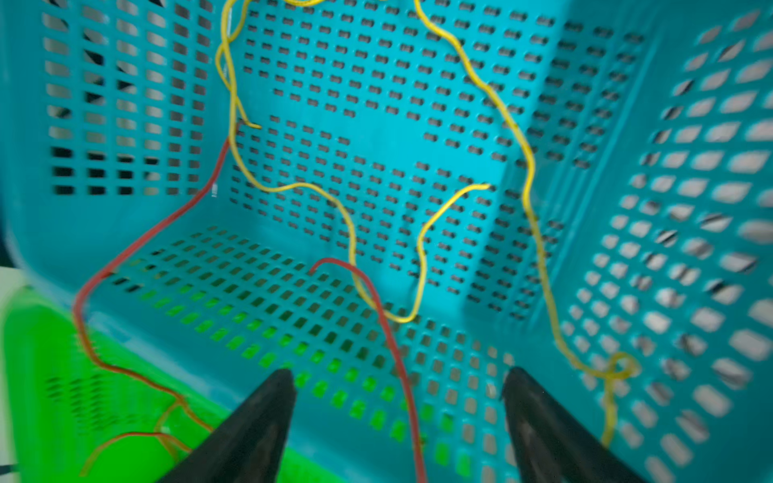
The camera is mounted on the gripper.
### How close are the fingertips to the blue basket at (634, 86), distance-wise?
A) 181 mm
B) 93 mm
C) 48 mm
A

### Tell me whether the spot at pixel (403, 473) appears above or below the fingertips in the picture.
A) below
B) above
A

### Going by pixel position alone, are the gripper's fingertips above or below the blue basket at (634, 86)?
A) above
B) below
B

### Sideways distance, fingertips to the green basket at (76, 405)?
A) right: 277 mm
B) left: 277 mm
B

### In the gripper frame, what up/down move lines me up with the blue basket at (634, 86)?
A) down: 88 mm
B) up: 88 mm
B

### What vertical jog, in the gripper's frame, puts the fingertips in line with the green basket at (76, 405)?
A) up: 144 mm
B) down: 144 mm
B

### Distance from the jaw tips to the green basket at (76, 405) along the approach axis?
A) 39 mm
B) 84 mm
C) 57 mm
B

